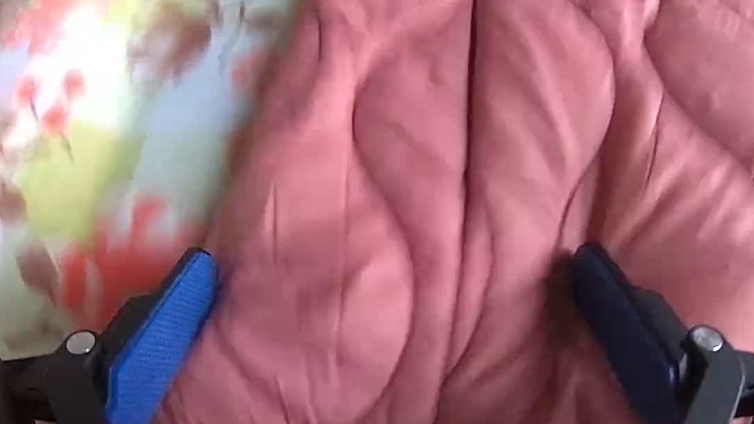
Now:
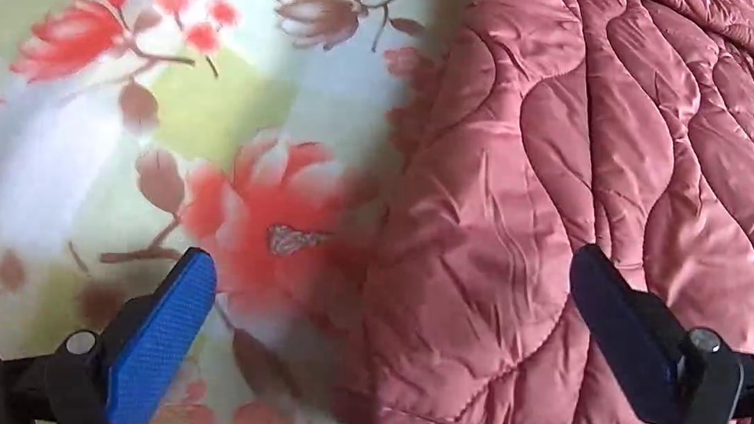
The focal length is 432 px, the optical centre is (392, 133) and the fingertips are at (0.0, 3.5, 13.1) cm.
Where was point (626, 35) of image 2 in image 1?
out of view
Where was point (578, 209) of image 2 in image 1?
[431, 214]
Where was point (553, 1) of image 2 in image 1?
out of view
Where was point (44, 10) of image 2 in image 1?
out of view
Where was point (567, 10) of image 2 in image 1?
out of view
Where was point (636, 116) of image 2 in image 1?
[546, 48]
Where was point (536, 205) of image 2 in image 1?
[352, 229]
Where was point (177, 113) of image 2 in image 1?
[41, 200]
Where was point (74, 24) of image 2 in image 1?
out of view
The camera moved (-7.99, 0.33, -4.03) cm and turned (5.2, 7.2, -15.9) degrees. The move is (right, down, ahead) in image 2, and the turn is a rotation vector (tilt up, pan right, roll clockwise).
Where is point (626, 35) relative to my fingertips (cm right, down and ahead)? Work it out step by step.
In image 1: out of view, so can't triangulate
Estimated depth ≈ 23.8 cm
Right of the camera ≈ 14.7 cm
Down from the camera ≈ -6.2 cm
From the fingertips = (right, down, depth) − fingertips = (14.7, -6.2, 23.8) − (0.0, 3.5, 13.1) = (14.7, -9.7, 10.7) cm
If I closed now, would that point be between the fingertips? no
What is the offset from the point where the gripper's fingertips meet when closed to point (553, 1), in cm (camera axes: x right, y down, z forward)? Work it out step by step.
In image 1: out of view, so can't triangulate
Estimated depth ≈ 23.6 cm
Right of the camera ≈ 9.6 cm
Down from the camera ≈ -7.9 cm
From the fingertips = (right, down, depth) − fingertips = (9.6, -7.9, 23.6) − (0.0, 3.5, 13.1) = (9.6, -11.4, 10.5) cm
If I closed now, would that point be between the fingertips? no
